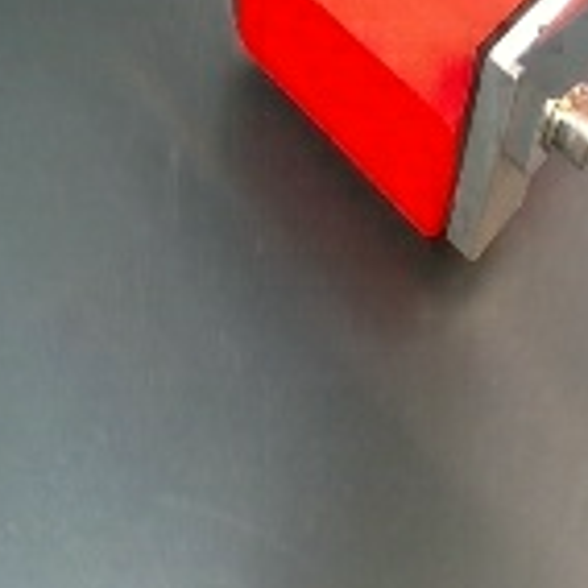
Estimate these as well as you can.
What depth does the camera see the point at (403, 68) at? 12.7 centimeters
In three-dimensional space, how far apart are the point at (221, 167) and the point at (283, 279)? 2.8 centimeters
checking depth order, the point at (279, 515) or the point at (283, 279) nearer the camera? The point at (279, 515)
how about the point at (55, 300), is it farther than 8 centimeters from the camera Yes
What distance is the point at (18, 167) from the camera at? 14.6 centimeters
